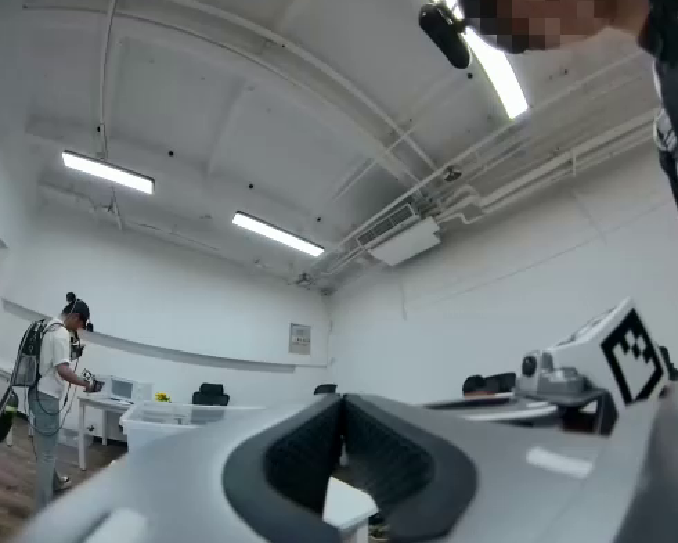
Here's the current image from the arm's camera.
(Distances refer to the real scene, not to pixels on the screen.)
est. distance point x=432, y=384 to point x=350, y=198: 2.6 m
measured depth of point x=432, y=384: 2.2 m
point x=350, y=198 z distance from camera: 2.7 m
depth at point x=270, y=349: 3.1 m
